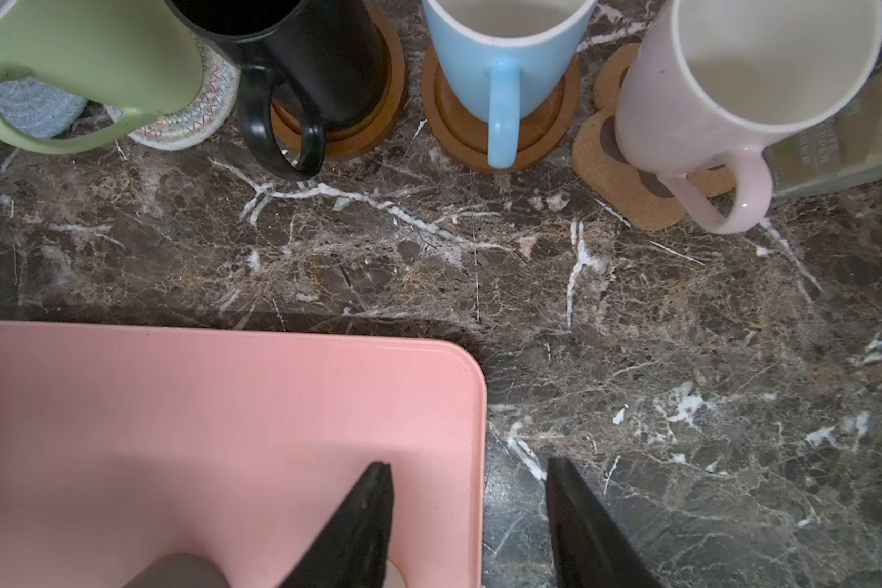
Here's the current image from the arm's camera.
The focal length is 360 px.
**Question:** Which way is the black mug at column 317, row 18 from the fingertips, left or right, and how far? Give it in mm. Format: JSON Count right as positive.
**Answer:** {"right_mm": -67}

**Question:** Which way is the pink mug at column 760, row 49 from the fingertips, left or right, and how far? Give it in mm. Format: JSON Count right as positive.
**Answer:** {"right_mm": 150}

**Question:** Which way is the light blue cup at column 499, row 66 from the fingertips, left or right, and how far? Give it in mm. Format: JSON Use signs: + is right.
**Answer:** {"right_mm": 15}

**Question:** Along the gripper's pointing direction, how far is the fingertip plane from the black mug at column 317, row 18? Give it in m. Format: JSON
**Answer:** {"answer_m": 0.134}

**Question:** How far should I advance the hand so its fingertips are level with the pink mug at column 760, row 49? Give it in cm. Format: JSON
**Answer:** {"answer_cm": 14.6}

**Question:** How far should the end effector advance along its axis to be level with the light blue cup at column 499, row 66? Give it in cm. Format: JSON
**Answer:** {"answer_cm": 11.1}

